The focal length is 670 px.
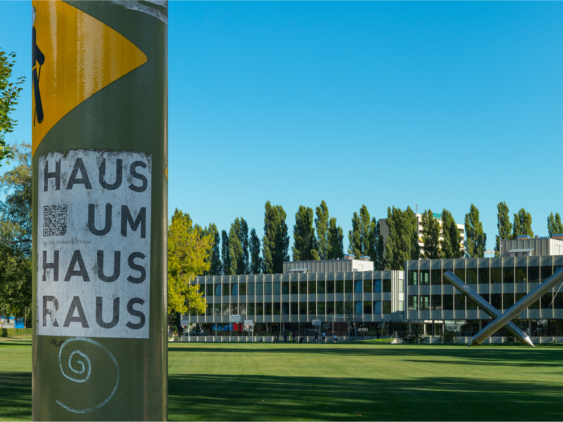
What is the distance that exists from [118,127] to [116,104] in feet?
0.30

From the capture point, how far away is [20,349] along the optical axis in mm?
48494

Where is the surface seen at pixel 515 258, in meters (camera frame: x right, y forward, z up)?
(27.14, 75.90, -5.51)

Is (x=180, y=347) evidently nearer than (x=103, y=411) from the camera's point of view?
No

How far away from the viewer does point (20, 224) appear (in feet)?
160

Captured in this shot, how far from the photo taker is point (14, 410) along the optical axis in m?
13.1

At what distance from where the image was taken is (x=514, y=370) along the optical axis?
25.1m

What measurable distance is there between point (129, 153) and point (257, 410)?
1144 centimetres

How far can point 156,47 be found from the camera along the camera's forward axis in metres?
2.67

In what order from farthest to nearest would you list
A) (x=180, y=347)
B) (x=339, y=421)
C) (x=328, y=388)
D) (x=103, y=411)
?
1. (x=180, y=347)
2. (x=328, y=388)
3. (x=339, y=421)
4. (x=103, y=411)

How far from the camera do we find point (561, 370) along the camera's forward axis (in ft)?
82.7

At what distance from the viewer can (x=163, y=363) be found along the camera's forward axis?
2711 mm

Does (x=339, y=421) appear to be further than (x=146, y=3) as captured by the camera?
Yes

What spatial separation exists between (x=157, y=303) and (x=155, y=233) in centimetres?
28

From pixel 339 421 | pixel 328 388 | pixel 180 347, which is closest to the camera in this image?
pixel 339 421

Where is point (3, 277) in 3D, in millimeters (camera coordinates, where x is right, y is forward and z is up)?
(-19609, 48371, -4717)

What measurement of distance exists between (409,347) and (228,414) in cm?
4543

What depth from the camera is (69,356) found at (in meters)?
2.58

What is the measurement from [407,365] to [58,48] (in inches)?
1099

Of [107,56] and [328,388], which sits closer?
[107,56]

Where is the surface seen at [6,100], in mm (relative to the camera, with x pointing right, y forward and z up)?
(-10865, 27063, 4372)

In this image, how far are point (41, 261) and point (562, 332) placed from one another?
75.4 metres

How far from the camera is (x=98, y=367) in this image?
2.56 metres
